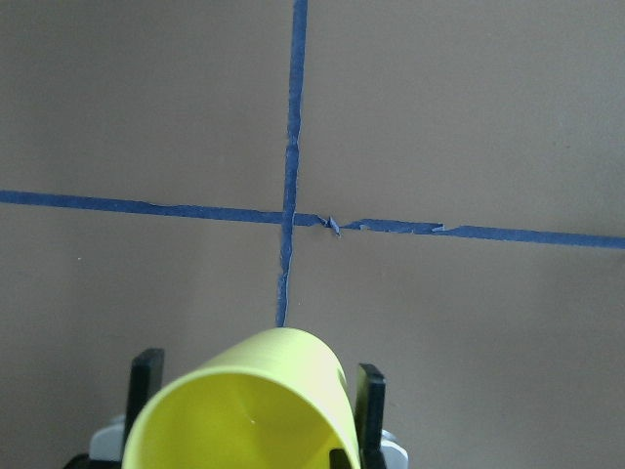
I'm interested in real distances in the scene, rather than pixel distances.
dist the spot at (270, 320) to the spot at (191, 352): 73mm.
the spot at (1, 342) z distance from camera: 380mm.
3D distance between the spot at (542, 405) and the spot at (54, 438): 443mm.
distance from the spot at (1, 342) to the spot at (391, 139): 365mm.
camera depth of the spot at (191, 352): 387mm.
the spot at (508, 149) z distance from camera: 351mm.
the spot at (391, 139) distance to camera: 347mm.
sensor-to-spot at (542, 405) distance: 410mm.
